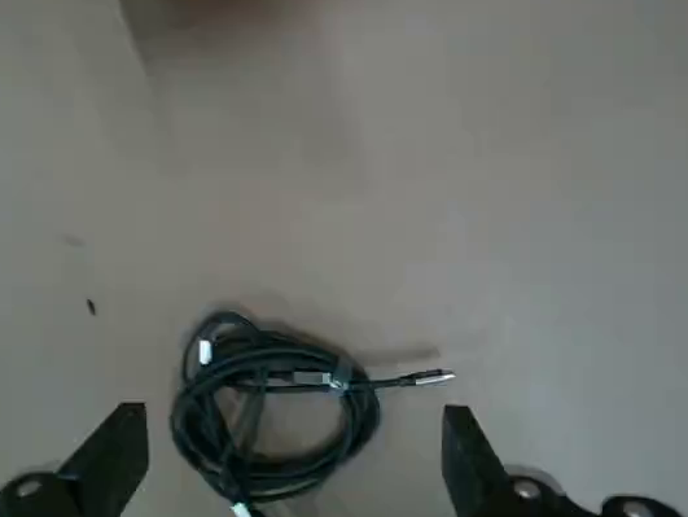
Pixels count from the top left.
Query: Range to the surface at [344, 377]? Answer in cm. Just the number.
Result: 36.8
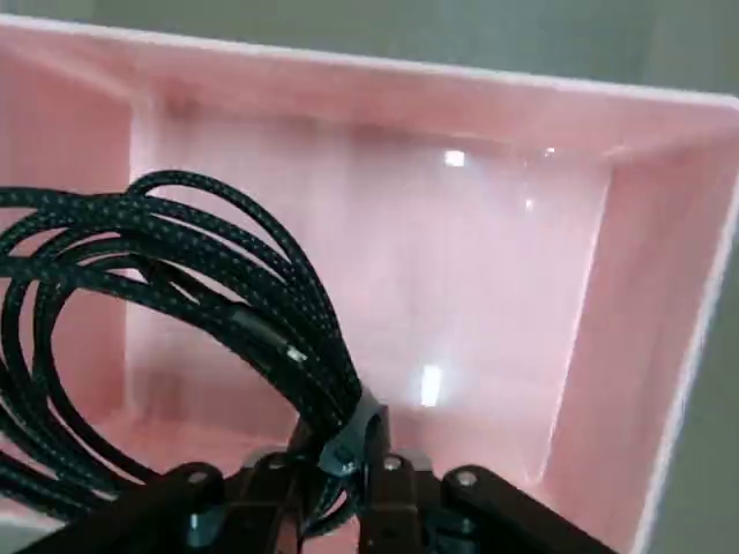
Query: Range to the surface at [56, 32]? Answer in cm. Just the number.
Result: 19.0
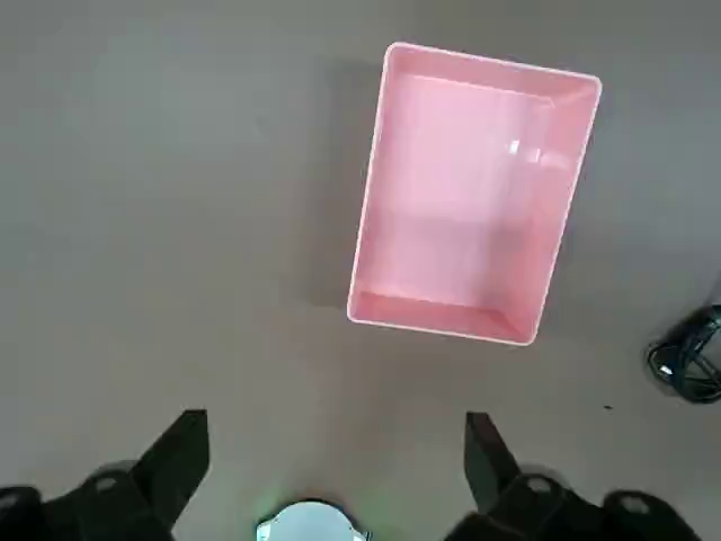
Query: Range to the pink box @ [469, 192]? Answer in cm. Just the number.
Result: 60.3
